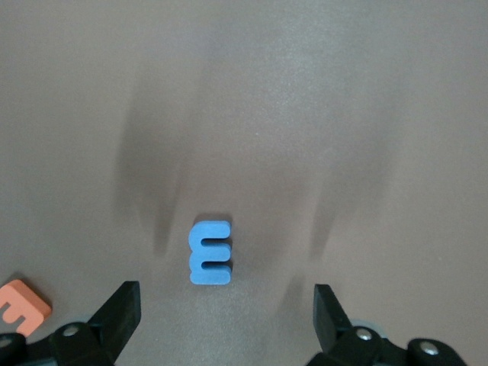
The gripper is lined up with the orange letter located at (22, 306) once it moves 124 millimetres left and 11 millimetres down.
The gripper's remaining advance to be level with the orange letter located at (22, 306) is 11 millimetres.
